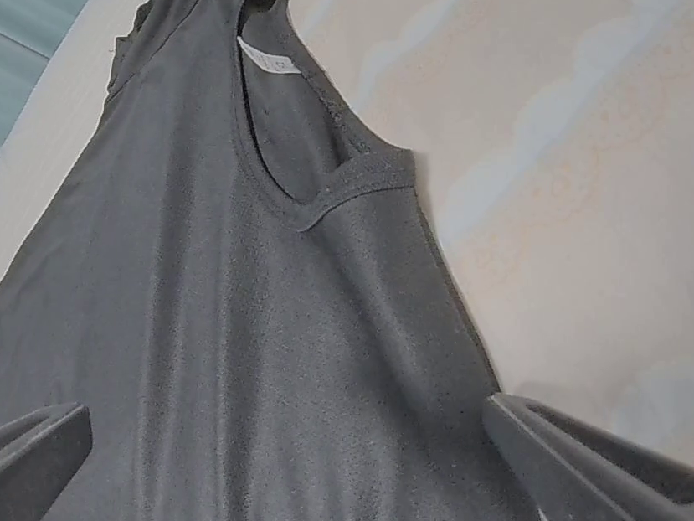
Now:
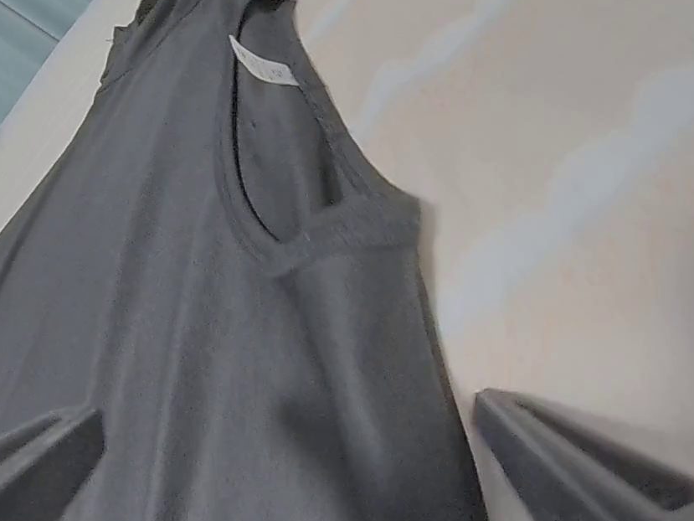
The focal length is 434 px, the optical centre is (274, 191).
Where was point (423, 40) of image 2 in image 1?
[403, 23]
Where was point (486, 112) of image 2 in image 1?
[460, 76]
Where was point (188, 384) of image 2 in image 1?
[239, 334]
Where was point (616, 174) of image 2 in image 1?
[565, 111]
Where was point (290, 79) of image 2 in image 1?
[292, 69]
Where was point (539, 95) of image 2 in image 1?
[501, 58]
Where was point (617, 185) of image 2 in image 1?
[566, 120]
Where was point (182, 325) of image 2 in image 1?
[226, 287]
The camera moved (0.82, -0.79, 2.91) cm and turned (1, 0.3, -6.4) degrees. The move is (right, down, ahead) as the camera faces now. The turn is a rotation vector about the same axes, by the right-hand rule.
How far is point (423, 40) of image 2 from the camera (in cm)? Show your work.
Match in image 1: (403, 23)
Lens distortion: too large to triangulate
Depth ≈ 15.4 cm
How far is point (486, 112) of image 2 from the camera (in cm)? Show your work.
Match in image 1: (460, 76)
Lens distortion: too large to triangulate
Depth ≈ 12.0 cm
